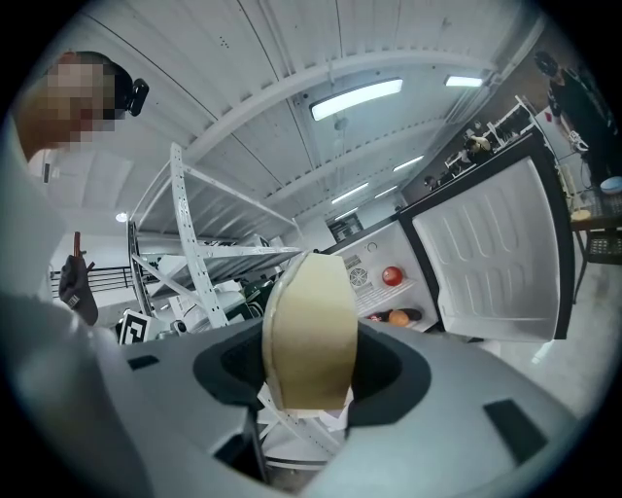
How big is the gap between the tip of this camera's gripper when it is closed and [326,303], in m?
0.028

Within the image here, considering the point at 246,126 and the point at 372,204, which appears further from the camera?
the point at 372,204

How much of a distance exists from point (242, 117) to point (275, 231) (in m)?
1.457

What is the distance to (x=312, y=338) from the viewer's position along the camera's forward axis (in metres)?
0.081

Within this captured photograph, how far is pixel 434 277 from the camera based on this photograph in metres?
0.364

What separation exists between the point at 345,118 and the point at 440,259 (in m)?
1.843

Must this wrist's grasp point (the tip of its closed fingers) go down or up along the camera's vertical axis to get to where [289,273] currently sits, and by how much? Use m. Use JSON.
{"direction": "up", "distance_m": 0.033}

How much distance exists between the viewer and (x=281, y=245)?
8.335 feet

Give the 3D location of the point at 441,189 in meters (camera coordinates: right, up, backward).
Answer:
(0.316, 0.137, -0.271)

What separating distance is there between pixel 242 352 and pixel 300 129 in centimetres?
237.4

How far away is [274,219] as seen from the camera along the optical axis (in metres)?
1.633

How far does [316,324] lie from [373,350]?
37mm

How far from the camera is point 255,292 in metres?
0.845

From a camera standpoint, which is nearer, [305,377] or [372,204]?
[305,377]

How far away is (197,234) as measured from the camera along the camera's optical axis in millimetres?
1078

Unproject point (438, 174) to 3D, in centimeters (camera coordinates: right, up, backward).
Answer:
(394.5, 219.6, -339.1)

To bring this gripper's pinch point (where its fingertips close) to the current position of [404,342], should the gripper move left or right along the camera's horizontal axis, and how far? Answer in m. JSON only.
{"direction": "right", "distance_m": 0.056}

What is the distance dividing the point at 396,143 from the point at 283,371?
4.162 m

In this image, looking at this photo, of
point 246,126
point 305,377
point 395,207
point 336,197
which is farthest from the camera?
point 395,207

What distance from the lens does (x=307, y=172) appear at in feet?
9.417

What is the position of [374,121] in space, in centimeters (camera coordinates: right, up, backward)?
(114.9, 224.1, -203.5)

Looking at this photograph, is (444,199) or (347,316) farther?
(444,199)

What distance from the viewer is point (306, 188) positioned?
338.2 centimetres

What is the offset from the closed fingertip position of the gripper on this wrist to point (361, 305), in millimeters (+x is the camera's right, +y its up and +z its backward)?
(208, -186, -436)

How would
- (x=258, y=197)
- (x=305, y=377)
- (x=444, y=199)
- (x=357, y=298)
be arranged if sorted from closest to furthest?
(x=305, y=377) → (x=444, y=199) → (x=357, y=298) → (x=258, y=197)

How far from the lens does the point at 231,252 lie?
23.64 inches

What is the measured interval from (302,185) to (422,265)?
292.3 cm
